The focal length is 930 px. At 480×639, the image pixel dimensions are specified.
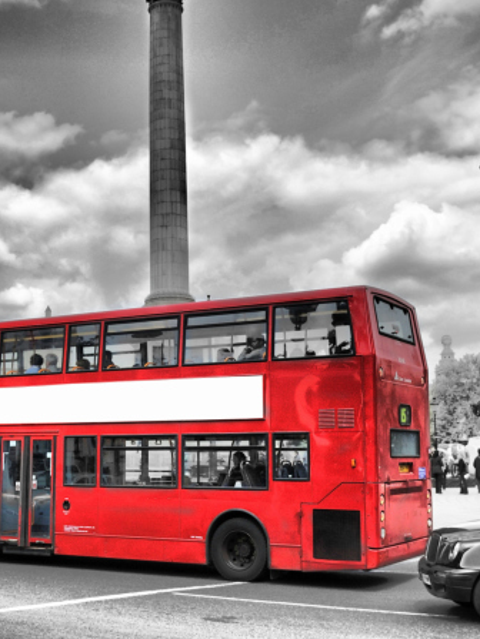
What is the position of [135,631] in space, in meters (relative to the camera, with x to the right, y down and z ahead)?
(-1.05, 3.12, 9.30)

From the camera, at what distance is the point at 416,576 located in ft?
46.8

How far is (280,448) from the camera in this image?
13.2 metres

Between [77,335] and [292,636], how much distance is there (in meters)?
7.43

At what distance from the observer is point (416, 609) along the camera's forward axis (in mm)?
10752

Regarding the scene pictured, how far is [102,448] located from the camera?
1482 cm

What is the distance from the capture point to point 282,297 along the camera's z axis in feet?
44.1

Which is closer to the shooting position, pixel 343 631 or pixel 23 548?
pixel 343 631

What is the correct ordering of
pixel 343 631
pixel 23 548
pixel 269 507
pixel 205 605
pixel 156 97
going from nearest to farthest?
pixel 343 631
pixel 205 605
pixel 269 507
pixel 23 548
pixel 156 97

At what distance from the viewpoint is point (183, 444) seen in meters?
14.0

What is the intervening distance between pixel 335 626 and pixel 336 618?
60cm

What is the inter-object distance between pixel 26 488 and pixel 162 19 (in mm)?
30594

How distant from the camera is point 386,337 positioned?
43.3 feet

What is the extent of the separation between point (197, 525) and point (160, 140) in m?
29.5

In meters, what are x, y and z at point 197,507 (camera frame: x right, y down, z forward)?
(-0.62, 2.78, 13.78)

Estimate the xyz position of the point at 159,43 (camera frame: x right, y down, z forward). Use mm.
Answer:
(-3590, -12285, 41479)

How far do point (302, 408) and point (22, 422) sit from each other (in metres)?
5.23

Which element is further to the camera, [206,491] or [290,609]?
[206,491]

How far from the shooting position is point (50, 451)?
15389 millimetres

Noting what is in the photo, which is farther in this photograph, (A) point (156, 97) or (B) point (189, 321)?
(A) point (156, 97)

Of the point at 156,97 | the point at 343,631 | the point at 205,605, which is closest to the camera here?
the point at 343,631

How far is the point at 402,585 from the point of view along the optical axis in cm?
1322

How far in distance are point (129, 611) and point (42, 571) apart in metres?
4.70
